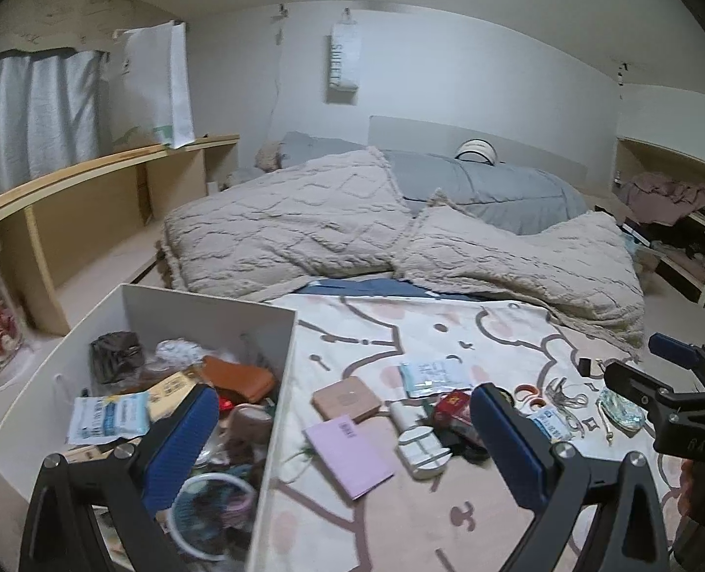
How far is the spot at pixel 575,141 from me, looking through this camera (centimetres)?
Answer: 108.6 cm
How far is the spot at pixel 227,191 from me, looking through this camera (centimetres)?
Answer: 71.9 cm
How far is the spot at pixel 570,230 from me, looking through this camera (centimetres)?
Answer: 71.5 cm
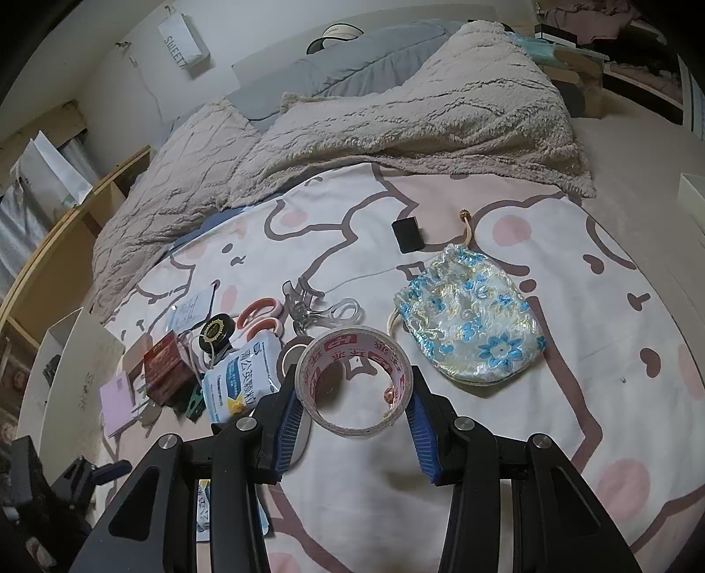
How far is the spot at pixel 414,338 from me, looking through this camera (centimetres)?
Answer: 18.9 cm
How far is the spot at pixel 502,116 from me, looking through this camera (centimetres)?
Answer: 24.3 cm
How far is the spot at pixel 213,114 from me, looking through this camera (centimetres)?
Answer: 57.1 cm
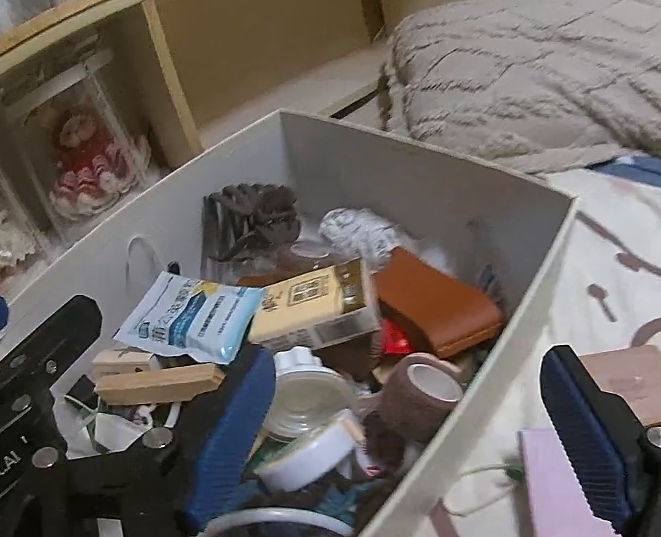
How far is the spot at pixel 409,350 from me, looking through this camera (centimetres)?
Answer: 24.6 cm
How far is the spot at pixel 215,484 from me, looking through this camera (centimetres)?
Answer: 7.9 cm
How far is the spot at pixel 348,504 from me, looking through this camera (centimetres)?
Answer: 16.6 cm
